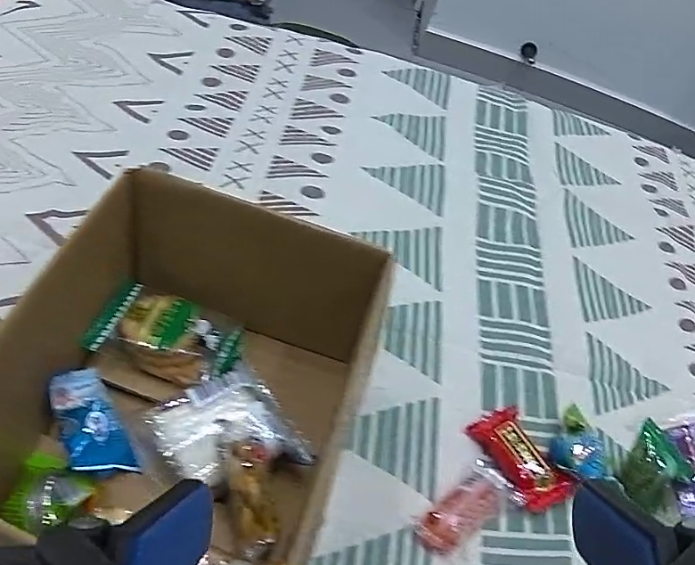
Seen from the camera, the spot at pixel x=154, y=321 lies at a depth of 362 millimeters.
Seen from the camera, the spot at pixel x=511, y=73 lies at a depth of 1604 millimeters.
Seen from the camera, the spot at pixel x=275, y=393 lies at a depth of 371 millimeters.
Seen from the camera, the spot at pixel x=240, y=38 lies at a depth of 644 millimeters.
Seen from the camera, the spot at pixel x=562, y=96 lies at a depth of 1619 millimeters.
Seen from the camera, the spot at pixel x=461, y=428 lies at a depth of 396 millimeters.
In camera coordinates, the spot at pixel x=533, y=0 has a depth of 1481 millimeters.
